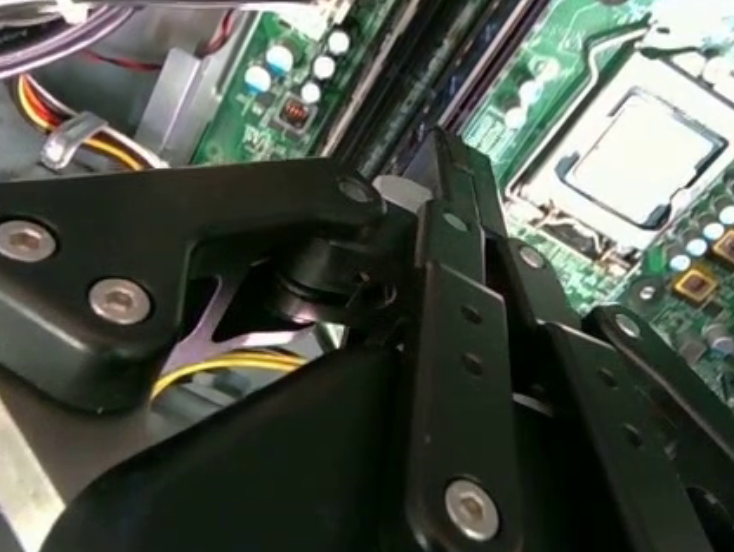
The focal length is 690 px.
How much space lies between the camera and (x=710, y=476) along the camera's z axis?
10.2 cm

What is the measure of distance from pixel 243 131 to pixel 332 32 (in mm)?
49

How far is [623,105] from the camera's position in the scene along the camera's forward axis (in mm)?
192

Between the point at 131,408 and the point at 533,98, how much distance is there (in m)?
0.156

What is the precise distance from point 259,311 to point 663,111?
13.9cm

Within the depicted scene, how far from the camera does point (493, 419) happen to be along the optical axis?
0.078 metres

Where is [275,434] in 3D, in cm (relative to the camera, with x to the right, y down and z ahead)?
(-0.9, 1.6, 7.3)

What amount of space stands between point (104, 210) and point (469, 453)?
0.172 feet

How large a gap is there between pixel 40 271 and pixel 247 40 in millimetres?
151

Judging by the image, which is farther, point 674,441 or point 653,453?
point 674,441

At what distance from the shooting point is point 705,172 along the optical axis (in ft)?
0.650

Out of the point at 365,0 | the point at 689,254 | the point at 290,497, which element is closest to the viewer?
the point at 290,497

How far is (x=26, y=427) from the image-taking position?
2.82 inches

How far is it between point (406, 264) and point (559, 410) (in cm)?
3.5

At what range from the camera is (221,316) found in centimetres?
10.7

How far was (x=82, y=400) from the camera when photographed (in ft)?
0.244

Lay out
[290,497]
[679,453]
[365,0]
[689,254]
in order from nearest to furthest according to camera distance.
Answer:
[290,497] → [679,453] → [365,0] → [689,254]

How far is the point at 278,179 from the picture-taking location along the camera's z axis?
110 millimetres

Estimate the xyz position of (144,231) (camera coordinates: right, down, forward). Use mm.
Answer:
(-28, -6, 86)

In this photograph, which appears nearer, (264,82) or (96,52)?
(264,82)

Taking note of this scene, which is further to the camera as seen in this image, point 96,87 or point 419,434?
point 96,87

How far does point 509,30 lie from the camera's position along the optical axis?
0.180 m

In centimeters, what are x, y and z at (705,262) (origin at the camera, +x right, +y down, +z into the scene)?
(11.1, -0.4, 22.1)
